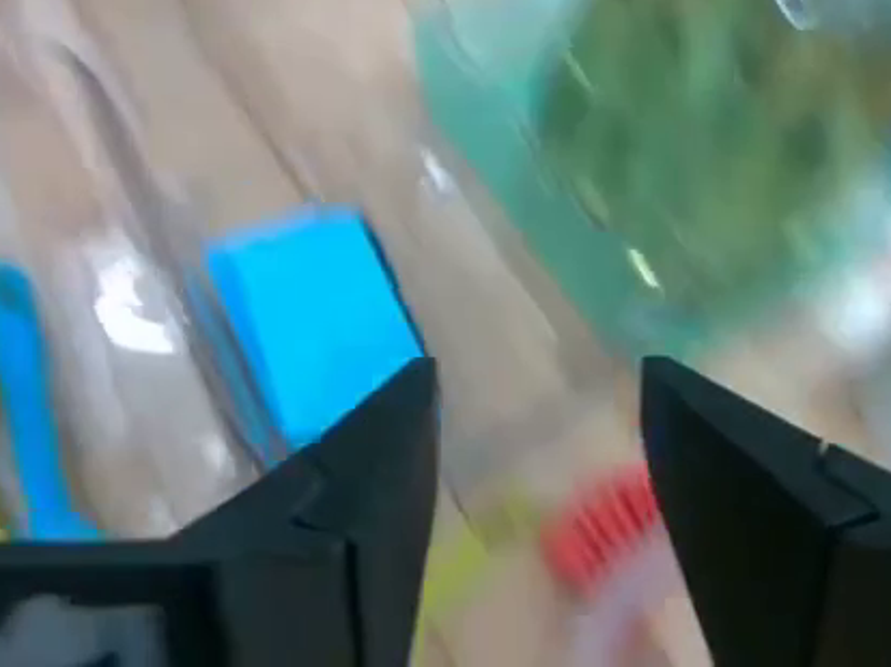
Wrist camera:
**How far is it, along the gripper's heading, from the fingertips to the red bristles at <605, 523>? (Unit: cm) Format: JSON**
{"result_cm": 16.3}

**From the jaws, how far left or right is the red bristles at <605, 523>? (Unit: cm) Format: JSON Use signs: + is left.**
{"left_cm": -4.0}

